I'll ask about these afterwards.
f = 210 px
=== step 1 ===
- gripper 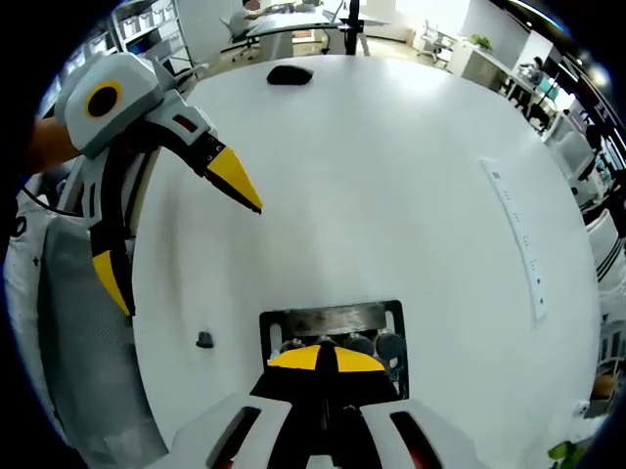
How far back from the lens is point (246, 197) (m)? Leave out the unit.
0.119
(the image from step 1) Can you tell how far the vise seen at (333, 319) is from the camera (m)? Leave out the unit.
0.144
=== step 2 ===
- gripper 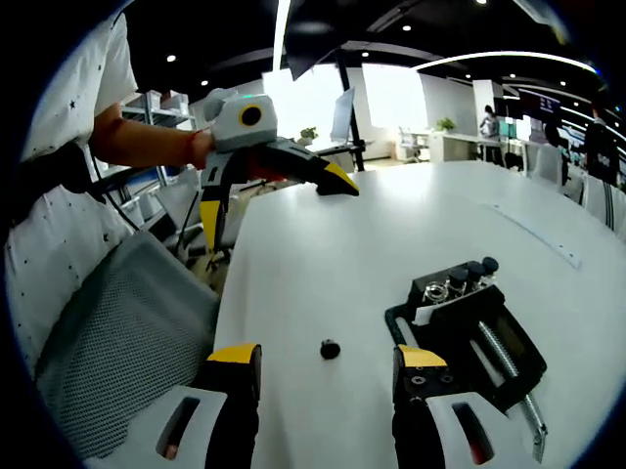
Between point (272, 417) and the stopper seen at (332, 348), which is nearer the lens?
point (272, 417)
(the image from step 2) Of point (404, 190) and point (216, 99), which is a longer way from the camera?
point (404, 190)
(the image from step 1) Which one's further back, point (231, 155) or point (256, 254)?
point (256, 254)
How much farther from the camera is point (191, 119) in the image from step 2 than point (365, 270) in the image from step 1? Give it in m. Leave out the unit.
1.966
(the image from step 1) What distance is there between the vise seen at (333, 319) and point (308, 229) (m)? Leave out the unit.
0.102
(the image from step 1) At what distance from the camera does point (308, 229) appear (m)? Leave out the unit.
0.214
